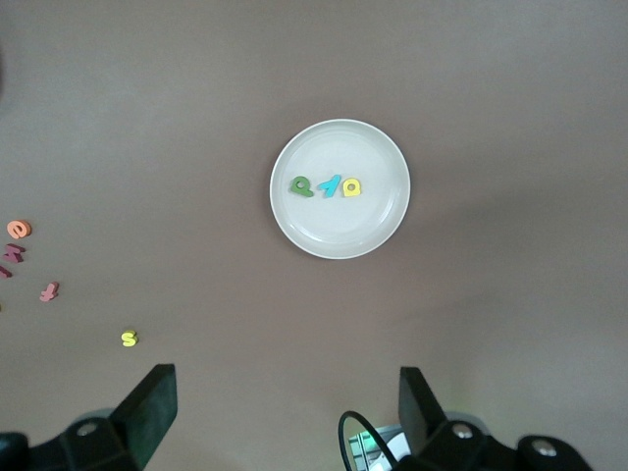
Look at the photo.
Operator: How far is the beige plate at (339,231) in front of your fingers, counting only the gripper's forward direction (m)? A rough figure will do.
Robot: 0.41 meters
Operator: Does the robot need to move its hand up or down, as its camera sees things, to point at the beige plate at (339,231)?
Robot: Up
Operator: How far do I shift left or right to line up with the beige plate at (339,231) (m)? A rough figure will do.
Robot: 0.05 meters right
